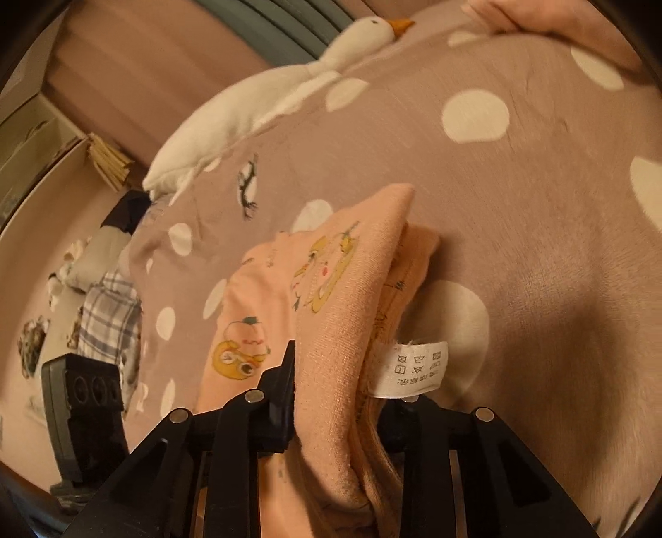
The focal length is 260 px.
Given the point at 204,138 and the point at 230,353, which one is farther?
the point at 204,138

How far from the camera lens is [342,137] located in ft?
0.775

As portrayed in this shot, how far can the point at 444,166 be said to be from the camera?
161mm

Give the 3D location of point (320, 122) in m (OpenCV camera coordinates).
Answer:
(-0.012, -0.193, 0.260)

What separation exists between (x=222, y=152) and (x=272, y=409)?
0.512 m

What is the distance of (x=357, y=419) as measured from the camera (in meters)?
0.082

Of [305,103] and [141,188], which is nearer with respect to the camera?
[305,103]

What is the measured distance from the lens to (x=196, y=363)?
0.281m

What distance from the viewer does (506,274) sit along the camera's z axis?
0.335 feet

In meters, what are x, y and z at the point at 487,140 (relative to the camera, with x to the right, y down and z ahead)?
(0.117, -0.108, 0.141)

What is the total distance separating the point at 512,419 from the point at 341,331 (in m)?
0.080

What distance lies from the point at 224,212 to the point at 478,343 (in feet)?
1.316

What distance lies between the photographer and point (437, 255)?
5.37 inches

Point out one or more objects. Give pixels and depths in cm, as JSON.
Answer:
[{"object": "care label", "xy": [416, 366], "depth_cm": 8.1}]

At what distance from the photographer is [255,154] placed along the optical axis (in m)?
0.338

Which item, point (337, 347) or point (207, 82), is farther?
point (207, 82)

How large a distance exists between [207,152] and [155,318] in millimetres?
364

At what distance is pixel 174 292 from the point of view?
43.6 cm
